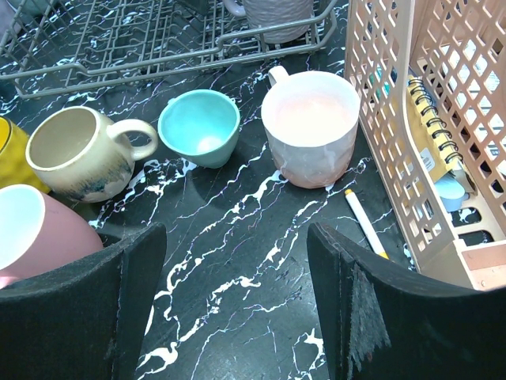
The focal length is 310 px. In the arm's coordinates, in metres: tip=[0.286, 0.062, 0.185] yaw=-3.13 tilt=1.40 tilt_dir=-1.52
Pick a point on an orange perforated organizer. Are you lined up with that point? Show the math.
Orange perforated organizer: at (452, 45)
Where the gripper would land if lowered vertically: (277, 296)
Error right in the picture ~ 0.189 m
Error up in the picture ~ 0.206 m
Picture right, in the arm's axes = (cos(yaw), sin(yaw)) = (cos(-3.13), sin(-3.13)) = (-1.000, -0.012)
Picture up, in the arm's axes = (-sin(yaw), cos(yaw)) = (0.012, -1.000)
Move = error right * picture right + error up * picture up = 0.189 * (-1.000, -0.012) + 0.206 * (0.012, -1.000) = (-0.187, -0.208) m
Goal = tip + move = (0.286, 0.062) + (-0.187, -0.208) = (0.099, -0.146) m
Distance to move = sqrt((-0.187)**2 + (-0.208)**2) = 0.280 m
Lined up (within 0.02 m)? 0.280 >= 0.02, so no
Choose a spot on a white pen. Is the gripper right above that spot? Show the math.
White pen: at (353, 202)
Where the gripper would land if lowered vertically: (277, 296)
Error right in the picture ~ 0.083 m
Error up in the picture ~ 0.086 m
Picture right, in the arm's axes = (cos(yaw), sin(yaw)) = (cos(-3.13), sin(-3.13)) = (-1.000, -0.012)
Picture up, in the arm's axes = (-sin(yaw), cos(yaw)) = (0.012, -1.000)
Move = error right * picture right + error up * picture up = 0.083 * (-1.000, -0.012) + 0.086 * (0.012, -1.000) = (-0.082, -0.087) m
Goal = tip + move = (0.286, 0.062) + (-0.082, -0.087) = (0.204, -0.025) m
Distance to move = sqrt((-0.082)**2 + (-0.087)**2) = 0.120 m
Lined up (within 0.02 m)? 0.120 >= 0.02, so no
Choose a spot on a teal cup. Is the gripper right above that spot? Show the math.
Teal cup: at (199, 120)
Where the gripper would land if lowered vertically: (277, 296)
Error right in the picture ~ -0.081 m
Error up in the picture ~ 0.205 m
Picture right, in the arm's axes = (cos(yaw), sin(yaw)) = (cos(-3.13), sin(-3.13)) = (-1.000, -0.012)
Picture up, in the arm's axes = (-sin(yaw), cos(yaw)) = (0.012, -1.000)
Move = error right * picture right + error up * picture up = -0.081 * (-1.000, -0.012) + 0.205 * (0.012, -1.000) = (0.083, -0.204) m
Goal = tip + move = (0.286, 0.062) + (0.083, -0.204) = (0.369, -0.142) m
Distance to move = sqrt(0.083**2 + (-0.204)**2) = 0.220 m
Lined up (within 0.02 m)? 0.220 >= 0.02, so no
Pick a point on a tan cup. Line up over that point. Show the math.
Tan cup: at (81, 153)
Where the gripper would land if lowered vertically: (277, 296)
Error right in the picture ~ -0.180 m
Error up in the picture ~ 0.129 m
Picture right, in the arm's axes = (cos(yaw), sin(yaw)) = (cos(-3.13), sin(-3.13)) = (-1.000, -0.012)
Picture up, in the arm's axes = (-sin(yaw), cos(yaw)) = (0.012, -1.000)
Move = error right * picture right + error up * picture up = -0.180 * (-1.000, -0.012) + 0.129 * (0.012, -1.000) = (0.182, -0.127) m
Goal = tip + move = (0.286, 0.062) + (0.182, -0.127) = (0.468, -0.065) m
Distance to move = sqrt(0.182**2 + (-0.127)**2) = 0.222 m
Already lined up (within 0.02 m)? 0.222 >= 0.02, so no
